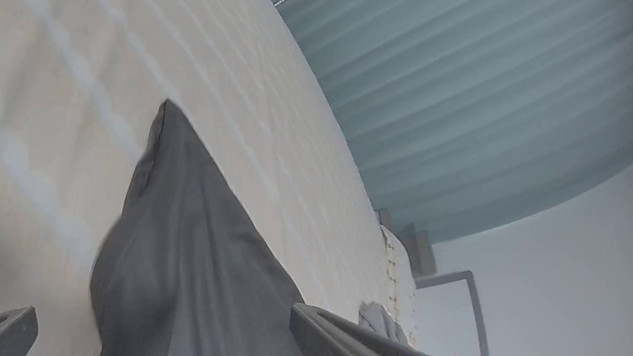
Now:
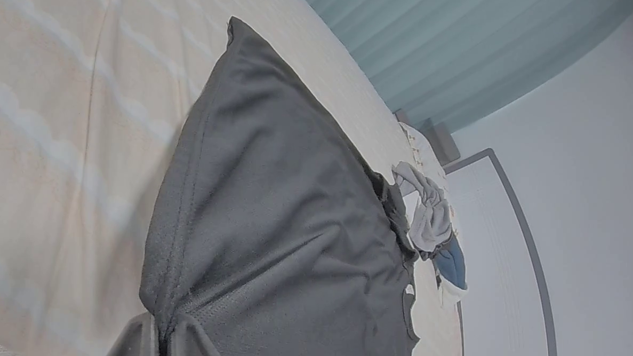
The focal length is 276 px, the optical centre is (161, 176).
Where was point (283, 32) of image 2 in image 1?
[265, 124]
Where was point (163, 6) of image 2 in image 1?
out of view
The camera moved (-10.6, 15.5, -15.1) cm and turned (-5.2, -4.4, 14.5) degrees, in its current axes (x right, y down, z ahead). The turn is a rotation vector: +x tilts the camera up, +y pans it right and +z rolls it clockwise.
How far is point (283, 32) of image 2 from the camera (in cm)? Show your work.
Match in image 1: (265, 124)
Lens distortion: too large to triangulate
Depth by eye ≈ 51.4 cm
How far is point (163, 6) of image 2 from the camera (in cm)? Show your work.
Match in image 1: out of view, so can't triangulate
Depth by eye ≈ 28.7 cm
